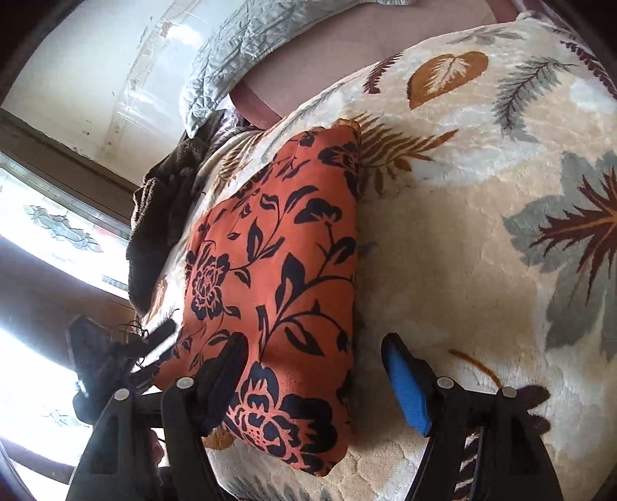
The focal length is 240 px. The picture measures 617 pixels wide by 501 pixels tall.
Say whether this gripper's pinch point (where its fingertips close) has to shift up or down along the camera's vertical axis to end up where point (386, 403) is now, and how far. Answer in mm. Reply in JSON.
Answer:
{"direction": "down", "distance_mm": 42}

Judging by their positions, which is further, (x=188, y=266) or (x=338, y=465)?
(x=188, y=266)

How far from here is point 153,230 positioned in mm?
553

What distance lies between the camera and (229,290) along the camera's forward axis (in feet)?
0.62

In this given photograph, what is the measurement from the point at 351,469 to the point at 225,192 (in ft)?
1.65

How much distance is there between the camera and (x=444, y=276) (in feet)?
0.42

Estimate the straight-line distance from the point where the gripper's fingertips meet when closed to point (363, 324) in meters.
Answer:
0.04

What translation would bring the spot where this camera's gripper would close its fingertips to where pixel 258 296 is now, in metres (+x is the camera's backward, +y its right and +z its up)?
(-0.024, -0.037, 0.020)

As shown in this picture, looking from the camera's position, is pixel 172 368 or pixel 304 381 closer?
pixel 304 381

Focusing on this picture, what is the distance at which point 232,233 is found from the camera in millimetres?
220

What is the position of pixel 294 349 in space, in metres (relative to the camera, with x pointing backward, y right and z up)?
(-0.112, -0.009, -0.039)

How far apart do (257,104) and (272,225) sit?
0.51 meters

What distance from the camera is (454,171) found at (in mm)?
146

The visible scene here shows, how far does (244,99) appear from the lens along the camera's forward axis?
47.5 cm

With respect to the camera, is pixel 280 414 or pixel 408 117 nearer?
pixel 280 414

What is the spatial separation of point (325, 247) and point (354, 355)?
7.3 centimetres

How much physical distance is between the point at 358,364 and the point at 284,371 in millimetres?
57

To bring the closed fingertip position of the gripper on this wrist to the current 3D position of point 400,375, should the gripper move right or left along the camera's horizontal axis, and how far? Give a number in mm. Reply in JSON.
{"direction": "right", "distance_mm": 35}

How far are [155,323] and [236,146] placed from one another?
0.49 m

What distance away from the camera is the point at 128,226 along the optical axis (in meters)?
0.94

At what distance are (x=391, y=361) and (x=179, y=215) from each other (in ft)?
2.16

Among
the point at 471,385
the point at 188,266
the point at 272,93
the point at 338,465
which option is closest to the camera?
the point at 471,385

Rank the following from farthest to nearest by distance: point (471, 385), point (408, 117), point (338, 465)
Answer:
point (408, 117) → point (338, 465) → point (471, 385)

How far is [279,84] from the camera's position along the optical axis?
42.5 centimetres

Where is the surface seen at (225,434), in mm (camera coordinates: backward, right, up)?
(-191, -91, -168)

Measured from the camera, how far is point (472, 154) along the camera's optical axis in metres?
0.14

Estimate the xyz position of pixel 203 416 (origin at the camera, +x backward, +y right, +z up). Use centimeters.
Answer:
(-6.2, -3.6, -4.8)
